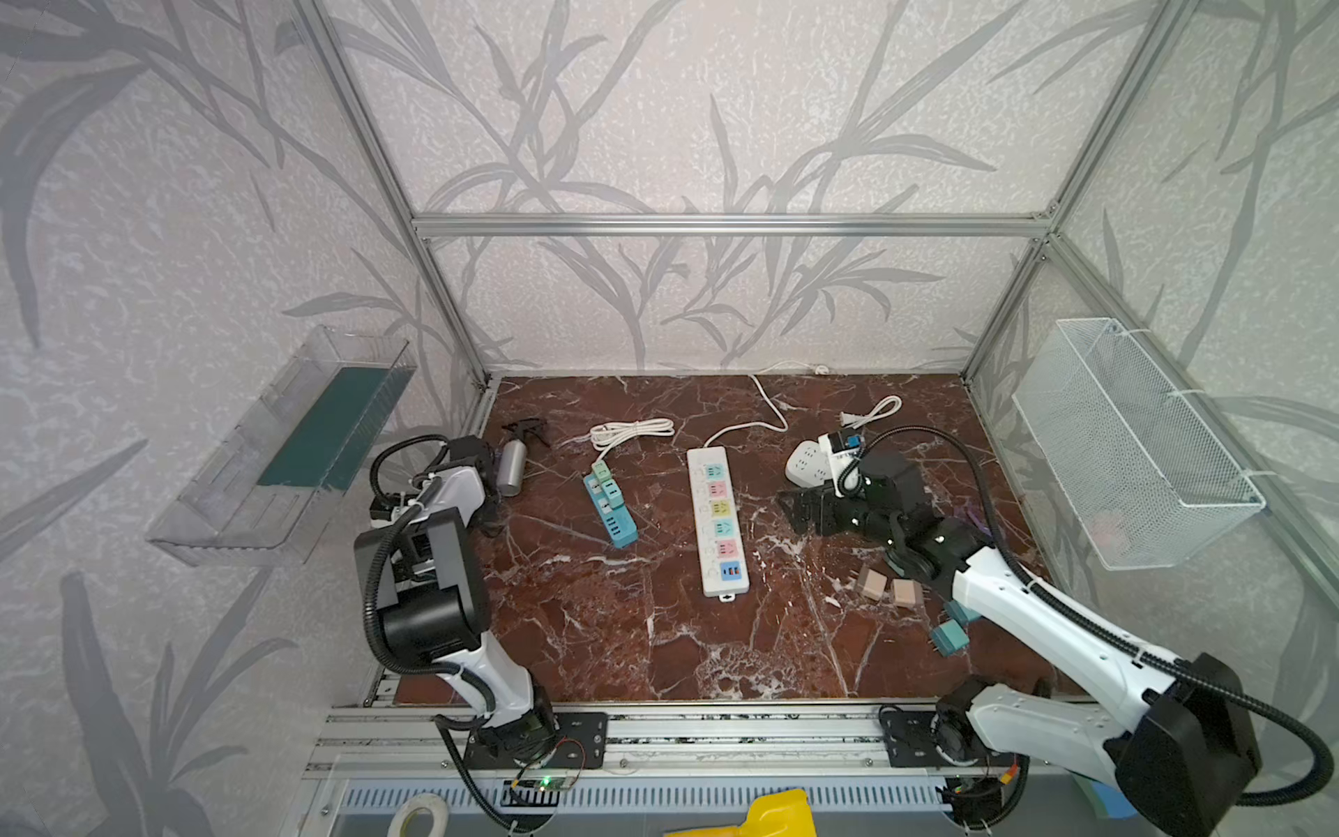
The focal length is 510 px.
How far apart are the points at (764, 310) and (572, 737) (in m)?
0.886
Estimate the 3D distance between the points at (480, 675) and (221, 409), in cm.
44.7
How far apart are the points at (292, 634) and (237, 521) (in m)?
0.199
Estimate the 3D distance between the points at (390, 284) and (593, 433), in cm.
46.6
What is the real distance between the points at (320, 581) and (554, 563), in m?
0.347
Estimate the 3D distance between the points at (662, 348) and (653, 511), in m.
0.421
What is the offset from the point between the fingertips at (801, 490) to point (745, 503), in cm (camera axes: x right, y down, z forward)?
-7.2, 5.3, 20.4
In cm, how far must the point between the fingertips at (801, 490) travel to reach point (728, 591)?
23.1
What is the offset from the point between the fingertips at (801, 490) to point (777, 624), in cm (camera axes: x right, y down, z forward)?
-3.2, 23.4, 5.2
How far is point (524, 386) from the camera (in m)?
1.236
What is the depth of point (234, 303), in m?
0.628
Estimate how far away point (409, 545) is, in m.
0.517
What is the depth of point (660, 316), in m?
1.173
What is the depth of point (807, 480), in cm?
102.4
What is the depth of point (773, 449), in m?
1.110
